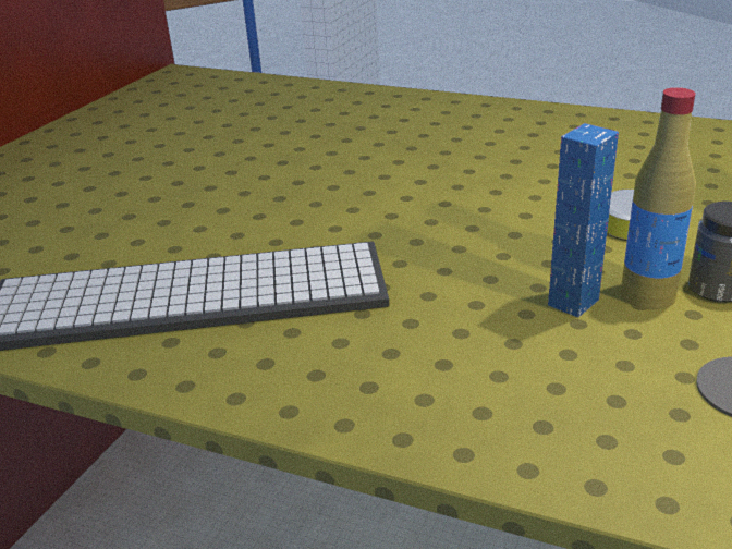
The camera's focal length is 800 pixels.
Comparing how far the keyboard @ (180, 296) and the point at (35, 75) are from the camera, the nearer is the keyboard @ (180, 296).
Comparing how far the jar @ (724, 251) and the point at (373, 503) are from the camera, the nearer is the jar @ (724, 251).
Comparing how far the point at (685, 207) and the point at (697, 206) are from the camera, the nearer is the point at (685, 207).
